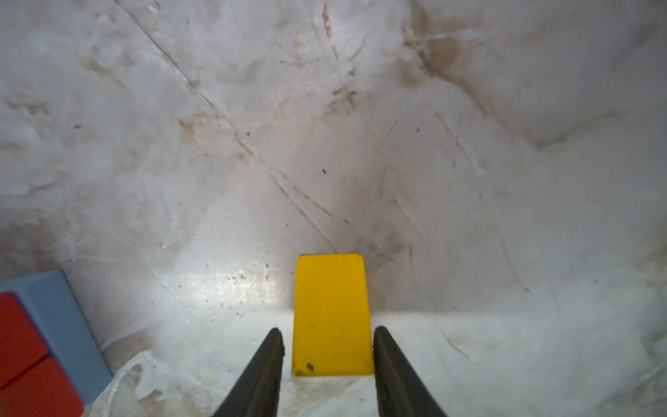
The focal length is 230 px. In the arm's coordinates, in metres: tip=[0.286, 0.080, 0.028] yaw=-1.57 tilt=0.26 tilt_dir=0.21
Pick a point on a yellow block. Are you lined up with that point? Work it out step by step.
Yellow block: pixel (332, 314)
Going straight down, the gripper lands at: (325, 340)
Gap right in the picture ≈ 0.002 m
Gap up in the picture ≈ 0.013 m
Picture right, in the arm's axes = (cos(yaw), sin(yaw)) = (cos(-1.57), sin(-1.57)) = (0.001, -1.000)
Picture up, in the arm's axes = (-sin(yaw), cos(yaw)) = (1.000, 0.001)
Move = gap right · picture right + gap up · picture up = 0.002 · (0.001, -1.000) + 0.013 · (1.000, 0.001) = (0.013, -0.002) m
New position = tip + move = (0.286, 0.080) + (0.013, -0.002) = (0.299, 0.078) m
Distance to move = √(0.013² + (-0.002)²) = 0.013 m
Lined up (within 0.02 m)? 0.013 < 0.02, so yes
